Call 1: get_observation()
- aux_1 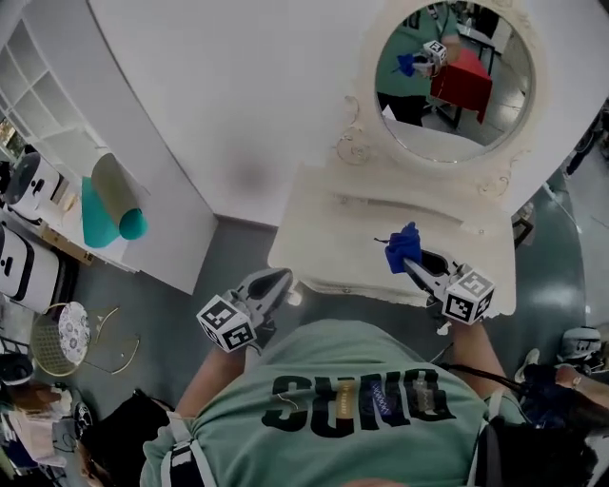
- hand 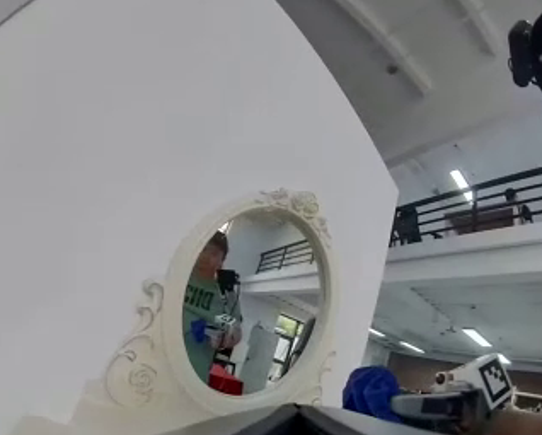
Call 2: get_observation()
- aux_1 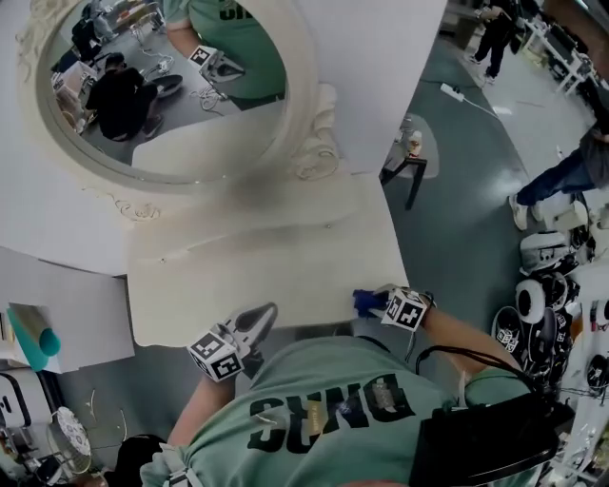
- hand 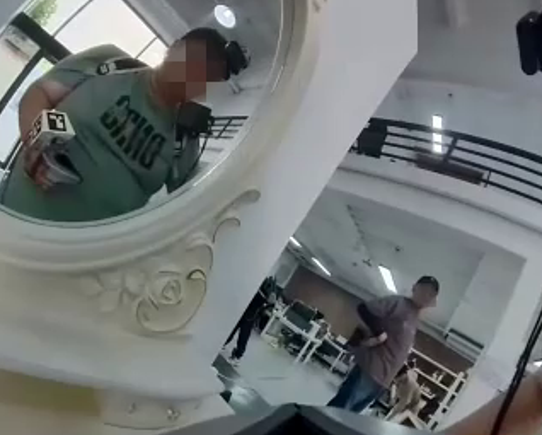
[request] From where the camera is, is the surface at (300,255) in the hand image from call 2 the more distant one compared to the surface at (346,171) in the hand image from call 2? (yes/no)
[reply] yes
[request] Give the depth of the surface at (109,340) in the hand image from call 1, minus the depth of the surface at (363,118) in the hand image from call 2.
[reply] -19.7 centimeters
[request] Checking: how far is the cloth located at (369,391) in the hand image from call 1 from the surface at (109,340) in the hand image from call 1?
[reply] 58.0 centimeters
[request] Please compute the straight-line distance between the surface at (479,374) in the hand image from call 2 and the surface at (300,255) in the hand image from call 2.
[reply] 370.0 centimeters
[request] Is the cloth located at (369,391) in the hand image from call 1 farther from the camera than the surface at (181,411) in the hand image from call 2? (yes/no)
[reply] no
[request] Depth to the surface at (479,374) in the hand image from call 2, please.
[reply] 132.3 centimeters
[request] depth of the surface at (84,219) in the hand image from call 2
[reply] 32.0 centimeters
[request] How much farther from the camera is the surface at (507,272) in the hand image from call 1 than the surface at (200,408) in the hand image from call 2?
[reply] 155.4 centimeters
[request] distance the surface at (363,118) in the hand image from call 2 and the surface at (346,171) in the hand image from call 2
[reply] 240.1 centimeters
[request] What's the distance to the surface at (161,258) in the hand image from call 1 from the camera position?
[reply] 63.3 centimeters
